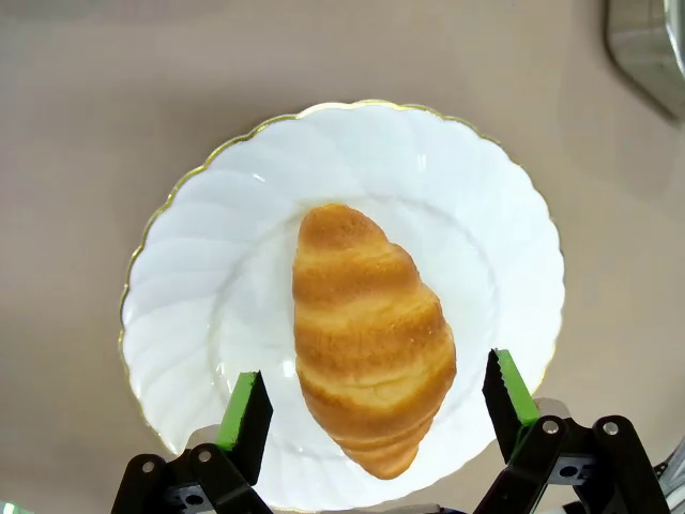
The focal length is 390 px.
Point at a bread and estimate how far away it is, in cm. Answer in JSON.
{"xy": [369, 337], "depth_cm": 13.9}
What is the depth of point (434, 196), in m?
0.161
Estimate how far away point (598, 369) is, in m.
0.251
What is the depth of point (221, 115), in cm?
14.1
